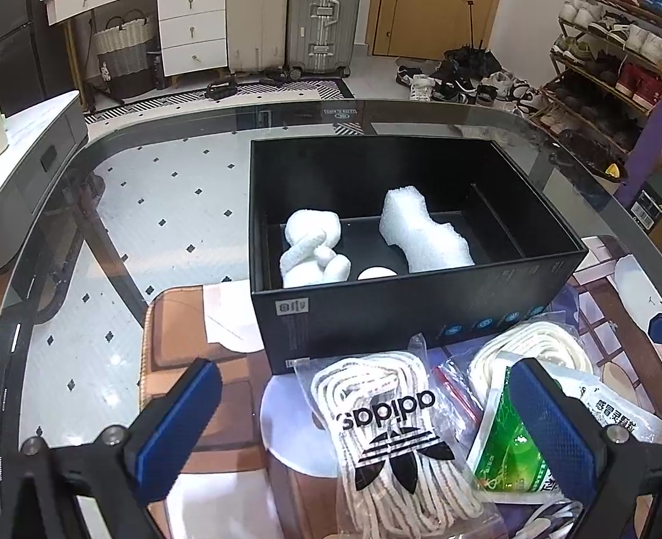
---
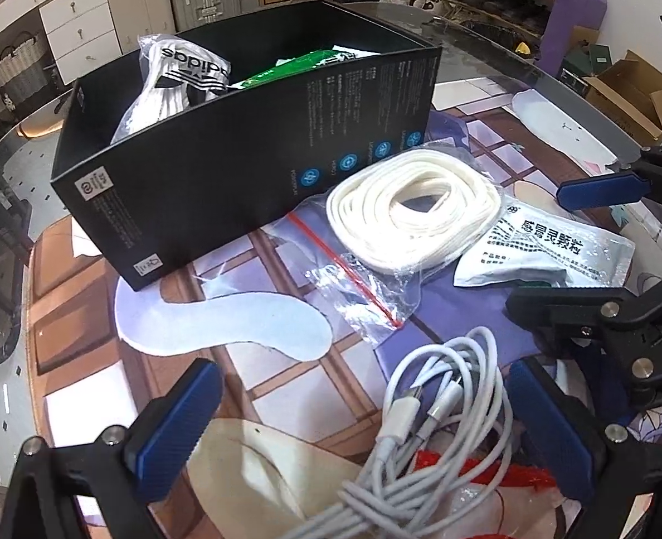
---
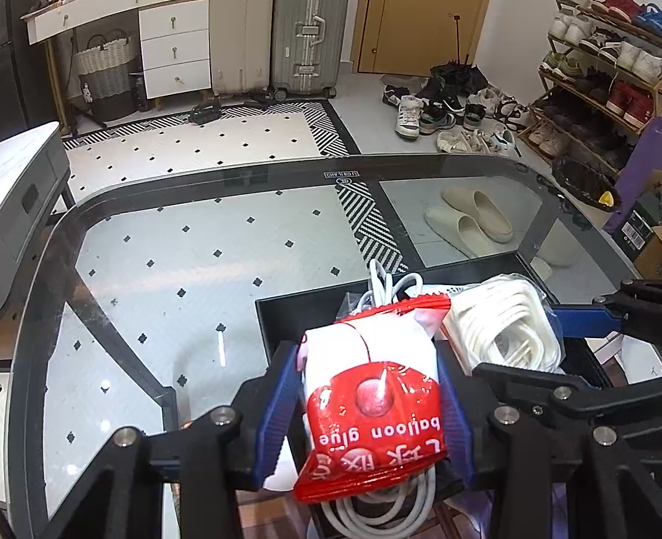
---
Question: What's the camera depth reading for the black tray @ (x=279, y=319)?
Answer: 6.7 inches.

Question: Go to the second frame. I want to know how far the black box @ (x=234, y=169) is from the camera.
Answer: 5.2 inches.

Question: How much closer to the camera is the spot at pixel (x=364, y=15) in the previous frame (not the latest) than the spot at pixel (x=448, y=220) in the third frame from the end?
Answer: 4.1 inches.

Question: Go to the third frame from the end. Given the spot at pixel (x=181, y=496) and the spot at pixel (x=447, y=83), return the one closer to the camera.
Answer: The spot at pixel (x=181, y=496).

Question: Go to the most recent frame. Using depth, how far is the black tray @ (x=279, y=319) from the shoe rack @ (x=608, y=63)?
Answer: 63.2 inches.

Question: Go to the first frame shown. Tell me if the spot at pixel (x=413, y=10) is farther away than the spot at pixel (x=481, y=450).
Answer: Yes.

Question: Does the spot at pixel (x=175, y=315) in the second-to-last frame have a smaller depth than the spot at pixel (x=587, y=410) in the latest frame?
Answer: No.

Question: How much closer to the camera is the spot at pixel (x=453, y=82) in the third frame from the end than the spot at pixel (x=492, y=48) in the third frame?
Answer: 11.4 inches.

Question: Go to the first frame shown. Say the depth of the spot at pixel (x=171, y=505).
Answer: 5.0 inches.

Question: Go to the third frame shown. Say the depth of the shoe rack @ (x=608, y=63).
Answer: 34.0 inches.

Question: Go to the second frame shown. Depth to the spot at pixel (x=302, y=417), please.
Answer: 4.7 inches.

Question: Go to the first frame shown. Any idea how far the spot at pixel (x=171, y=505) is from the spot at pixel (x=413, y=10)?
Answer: 96.7 inches.

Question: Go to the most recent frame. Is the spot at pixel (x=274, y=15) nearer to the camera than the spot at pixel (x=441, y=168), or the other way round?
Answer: The spot at pixel (x=441, y=168).

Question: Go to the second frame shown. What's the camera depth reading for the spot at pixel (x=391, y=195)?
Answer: 6.0 inches.

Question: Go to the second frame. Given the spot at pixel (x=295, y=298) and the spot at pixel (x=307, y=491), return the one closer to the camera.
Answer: The spot at pixel (x=307, y=491).

